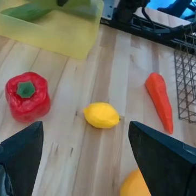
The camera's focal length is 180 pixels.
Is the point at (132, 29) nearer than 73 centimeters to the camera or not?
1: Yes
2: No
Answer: 1
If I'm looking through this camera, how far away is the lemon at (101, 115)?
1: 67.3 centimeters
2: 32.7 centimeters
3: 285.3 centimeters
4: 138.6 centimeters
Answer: 2
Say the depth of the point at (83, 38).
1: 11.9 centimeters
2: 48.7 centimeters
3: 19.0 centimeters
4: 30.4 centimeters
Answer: 2
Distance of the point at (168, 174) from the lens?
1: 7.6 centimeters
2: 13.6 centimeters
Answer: 1
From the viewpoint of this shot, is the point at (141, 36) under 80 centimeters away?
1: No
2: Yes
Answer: 2
